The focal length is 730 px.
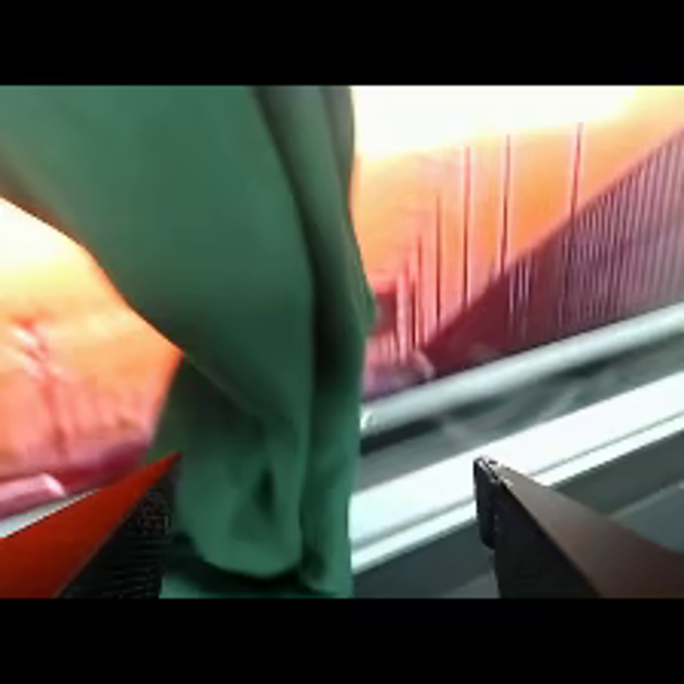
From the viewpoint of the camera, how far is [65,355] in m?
0.26

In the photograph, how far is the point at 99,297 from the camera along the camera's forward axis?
0.826 feet

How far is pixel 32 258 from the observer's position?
236mm

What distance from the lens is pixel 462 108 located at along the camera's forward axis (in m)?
0.29

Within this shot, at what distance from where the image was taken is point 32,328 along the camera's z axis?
245mm

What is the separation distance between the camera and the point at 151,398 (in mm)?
278

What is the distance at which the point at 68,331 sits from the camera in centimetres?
25.2

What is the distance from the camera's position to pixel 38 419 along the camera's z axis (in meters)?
0.26

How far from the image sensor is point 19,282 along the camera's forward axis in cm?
23.7
